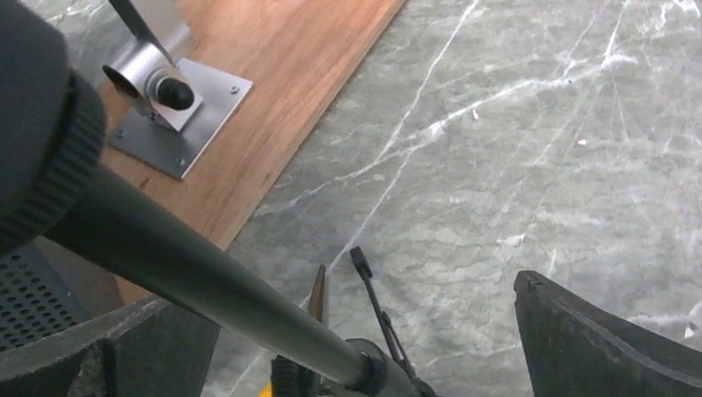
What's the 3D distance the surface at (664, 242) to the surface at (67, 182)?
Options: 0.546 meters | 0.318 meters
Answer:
0.318 meters
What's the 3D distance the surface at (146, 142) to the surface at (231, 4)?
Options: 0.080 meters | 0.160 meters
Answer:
0.160 meters
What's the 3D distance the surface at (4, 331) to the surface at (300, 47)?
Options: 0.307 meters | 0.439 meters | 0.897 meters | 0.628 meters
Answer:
0.307 meters
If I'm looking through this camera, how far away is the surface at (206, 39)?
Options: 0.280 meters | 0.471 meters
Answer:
0.471 meters
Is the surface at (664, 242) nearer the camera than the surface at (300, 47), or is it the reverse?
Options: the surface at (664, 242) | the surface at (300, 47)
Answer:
the surface at (664, 242)
